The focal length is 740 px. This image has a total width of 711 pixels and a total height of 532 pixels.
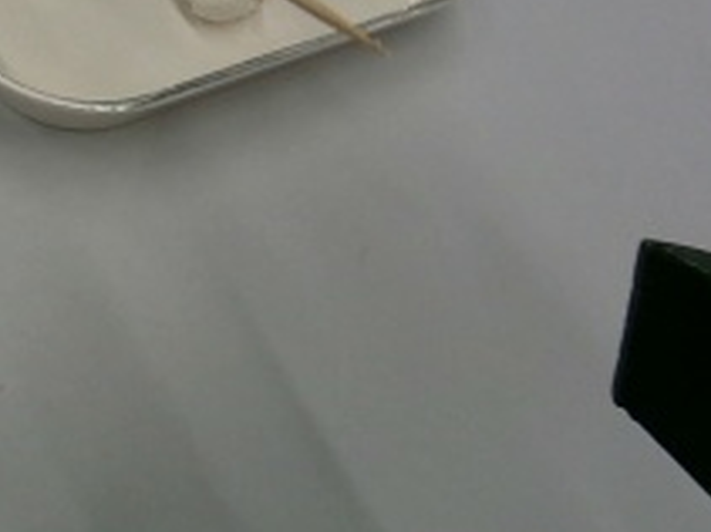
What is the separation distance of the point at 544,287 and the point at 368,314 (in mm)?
51

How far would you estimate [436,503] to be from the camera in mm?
156

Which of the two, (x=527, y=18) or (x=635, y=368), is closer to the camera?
(x=635, y=368)

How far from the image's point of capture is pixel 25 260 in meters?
0.135

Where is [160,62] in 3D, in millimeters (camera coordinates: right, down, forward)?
(-46, -48, 164)

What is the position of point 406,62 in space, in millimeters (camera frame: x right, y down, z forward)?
(13, -56, 205)

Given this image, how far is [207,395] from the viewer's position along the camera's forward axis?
14.2cm

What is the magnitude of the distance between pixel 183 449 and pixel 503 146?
4.80 inches

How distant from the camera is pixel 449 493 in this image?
0.159 meters

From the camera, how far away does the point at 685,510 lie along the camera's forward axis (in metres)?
0.185

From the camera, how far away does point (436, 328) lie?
173mm

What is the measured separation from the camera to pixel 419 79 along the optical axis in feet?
0.672

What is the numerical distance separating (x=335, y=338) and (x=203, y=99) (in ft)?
0.210

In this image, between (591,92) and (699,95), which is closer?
(591,92)

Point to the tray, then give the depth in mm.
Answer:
(65, 102), 131 mm

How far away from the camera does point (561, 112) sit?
0.225m

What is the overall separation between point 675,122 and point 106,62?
0.586ft

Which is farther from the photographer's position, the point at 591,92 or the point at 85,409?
the point at 591,92
